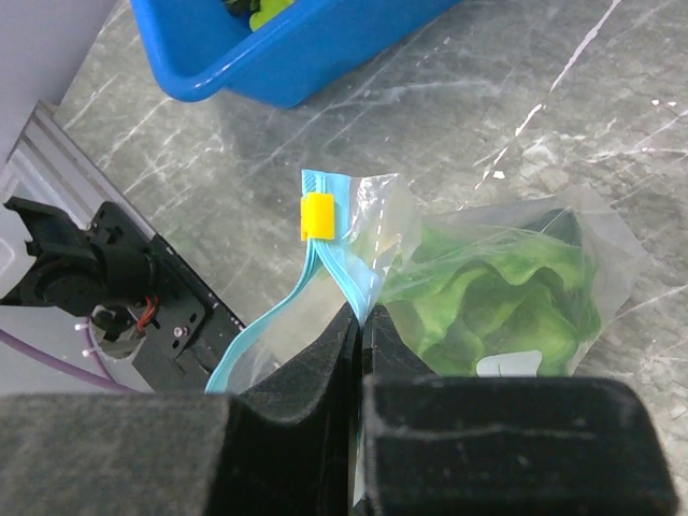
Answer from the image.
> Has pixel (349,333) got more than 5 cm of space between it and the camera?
Yes.
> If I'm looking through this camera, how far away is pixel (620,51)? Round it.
Approx. 33 cm.
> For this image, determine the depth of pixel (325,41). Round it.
Approx. 36 cm.
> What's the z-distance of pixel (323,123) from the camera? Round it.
Approx. 44 cm.
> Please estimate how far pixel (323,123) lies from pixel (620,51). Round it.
Approx. 25 cm.
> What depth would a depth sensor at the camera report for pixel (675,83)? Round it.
Approx. 31 cm.
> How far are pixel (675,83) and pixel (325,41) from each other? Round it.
Approx. 26 cm.
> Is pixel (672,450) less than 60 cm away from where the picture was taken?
Yes.
